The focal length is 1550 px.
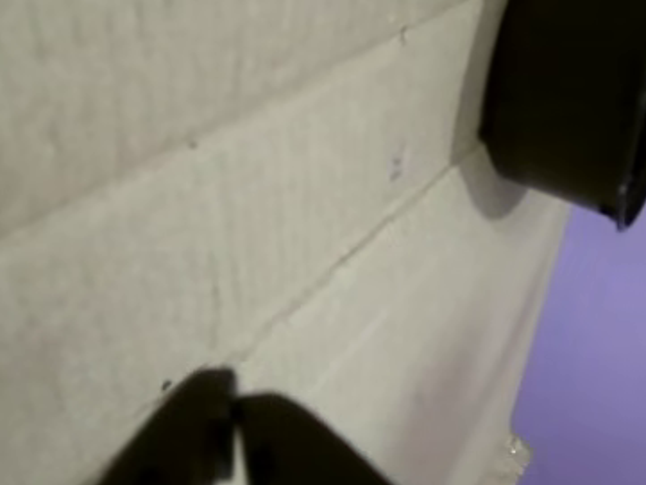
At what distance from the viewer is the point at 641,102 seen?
0.33 metres

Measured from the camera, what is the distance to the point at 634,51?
325 mm

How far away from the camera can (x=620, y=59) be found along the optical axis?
1.078 ft

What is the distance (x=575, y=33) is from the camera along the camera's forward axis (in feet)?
1.11
